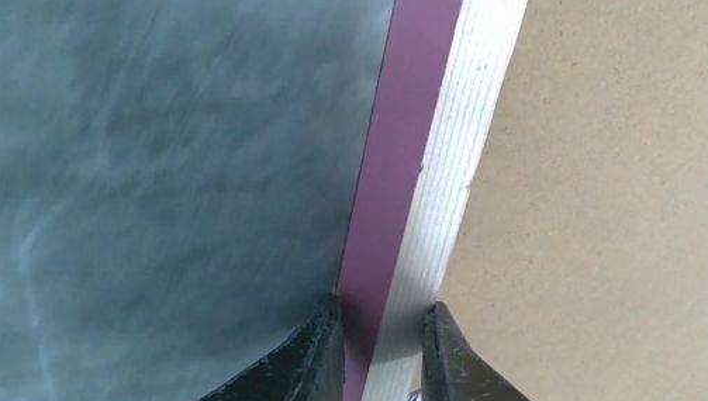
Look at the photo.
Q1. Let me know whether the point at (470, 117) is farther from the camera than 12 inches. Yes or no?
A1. no

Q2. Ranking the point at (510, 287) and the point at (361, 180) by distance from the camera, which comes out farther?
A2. The point at (510, 287), by depth.

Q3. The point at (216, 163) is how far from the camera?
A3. Close to 4.7 inches.

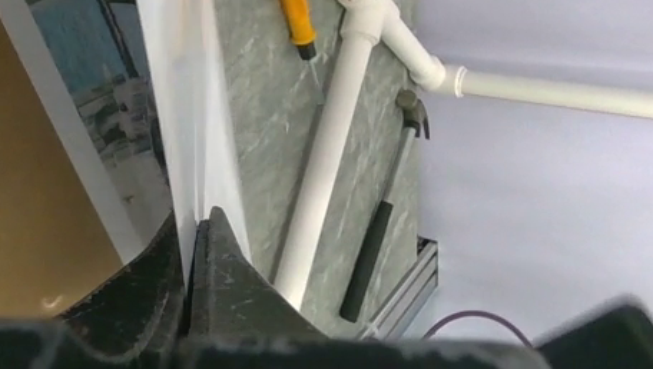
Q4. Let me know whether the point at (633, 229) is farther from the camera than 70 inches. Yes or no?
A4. no

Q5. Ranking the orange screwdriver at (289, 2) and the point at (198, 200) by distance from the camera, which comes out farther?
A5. The orange screwdriver at (289, 2), by depth.

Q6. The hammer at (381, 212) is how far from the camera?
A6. Close to 26.2 inches.

